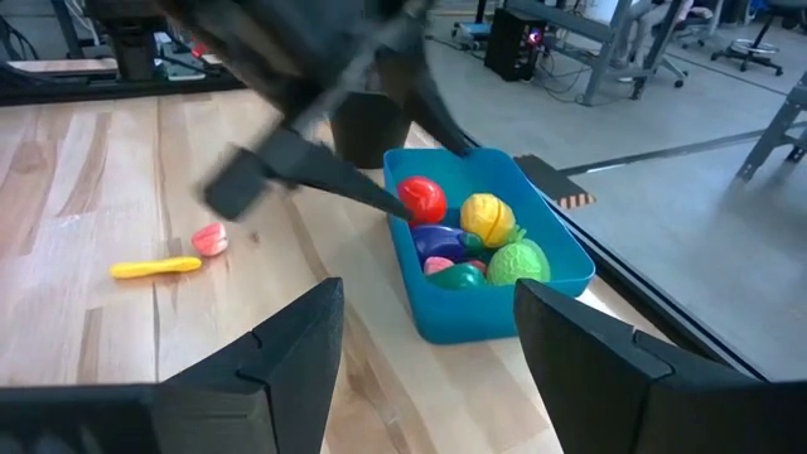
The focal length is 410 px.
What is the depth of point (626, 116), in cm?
290.3
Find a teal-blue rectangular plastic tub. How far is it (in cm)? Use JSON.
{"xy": [460, 315], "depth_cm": 27.7}
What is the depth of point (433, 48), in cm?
373.6
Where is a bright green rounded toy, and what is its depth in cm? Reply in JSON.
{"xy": [520, 262], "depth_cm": 31.3}
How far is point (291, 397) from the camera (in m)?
0.066
